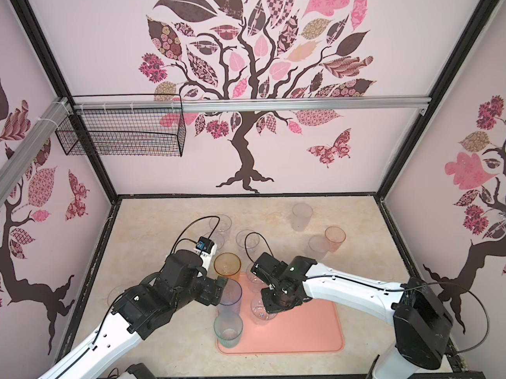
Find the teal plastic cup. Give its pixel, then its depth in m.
(228, 327), 0.857 m
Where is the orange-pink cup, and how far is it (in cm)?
(332, 234), 101.5 cm
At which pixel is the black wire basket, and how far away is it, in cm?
(96, 125), 96.2 cm
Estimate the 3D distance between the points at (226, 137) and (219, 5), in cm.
41.5
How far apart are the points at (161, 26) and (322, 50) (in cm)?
46.8
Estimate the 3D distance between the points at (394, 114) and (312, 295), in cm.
81.3
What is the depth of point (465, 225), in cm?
83.6
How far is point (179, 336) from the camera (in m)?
0.869
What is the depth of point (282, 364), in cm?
81.2
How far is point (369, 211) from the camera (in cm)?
118.3
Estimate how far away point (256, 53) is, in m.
0.840
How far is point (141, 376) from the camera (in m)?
0.659
